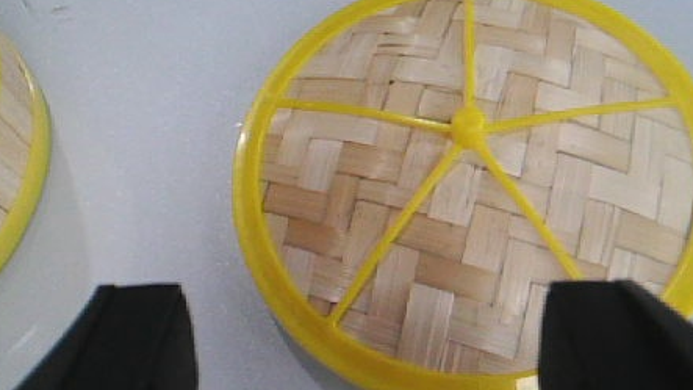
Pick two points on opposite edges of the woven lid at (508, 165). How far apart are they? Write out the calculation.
Real span ≈ 21.9 cm
Edge pixels: (274, 310), (676, 62)
Span in the image = √((676 - 274)² + (310 - 62)²) = 472 px
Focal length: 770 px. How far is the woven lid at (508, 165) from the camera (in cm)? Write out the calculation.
Depth = focal length × real span / span in the image = 770 × 21.9 / 472 = 35.7 cm
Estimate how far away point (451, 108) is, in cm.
34.4
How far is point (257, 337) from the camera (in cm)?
34.5
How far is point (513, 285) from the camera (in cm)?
31.0
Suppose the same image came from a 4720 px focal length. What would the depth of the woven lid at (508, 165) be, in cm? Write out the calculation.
Depth = focal length × real span / span in the image = 4720 × 21.9 / 472 = 219.0 cm
